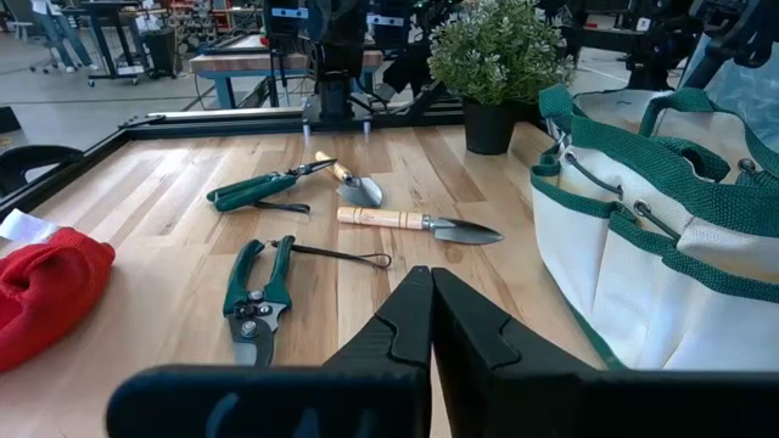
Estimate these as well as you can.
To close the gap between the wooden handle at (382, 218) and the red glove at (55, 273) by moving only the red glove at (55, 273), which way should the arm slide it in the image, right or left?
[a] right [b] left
[a]
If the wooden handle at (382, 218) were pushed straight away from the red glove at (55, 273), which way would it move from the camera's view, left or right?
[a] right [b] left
[a]
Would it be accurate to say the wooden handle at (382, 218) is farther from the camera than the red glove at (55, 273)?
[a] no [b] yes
[b]
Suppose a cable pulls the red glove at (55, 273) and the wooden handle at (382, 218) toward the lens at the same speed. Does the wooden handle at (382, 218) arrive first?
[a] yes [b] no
[b]
